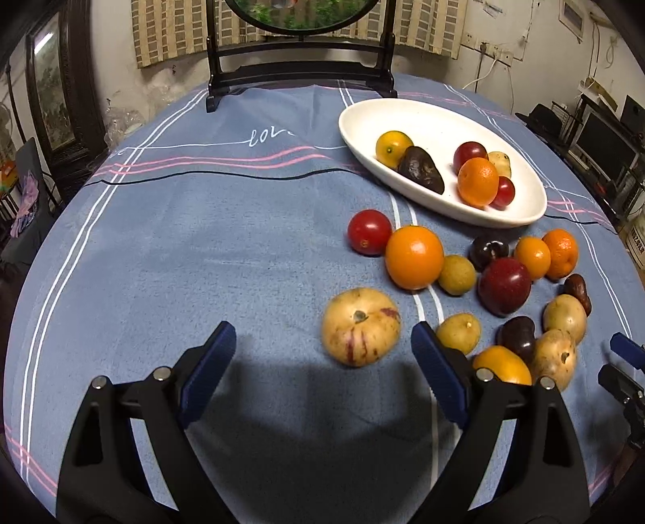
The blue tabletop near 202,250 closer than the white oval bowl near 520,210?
Yes.

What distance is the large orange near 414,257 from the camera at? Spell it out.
Five inches.

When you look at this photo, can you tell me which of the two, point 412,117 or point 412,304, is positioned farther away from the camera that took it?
Point 412,117.

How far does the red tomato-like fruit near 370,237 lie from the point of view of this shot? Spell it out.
Six inches.

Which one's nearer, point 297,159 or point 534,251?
Point 534,251.

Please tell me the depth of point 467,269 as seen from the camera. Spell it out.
Five inches.

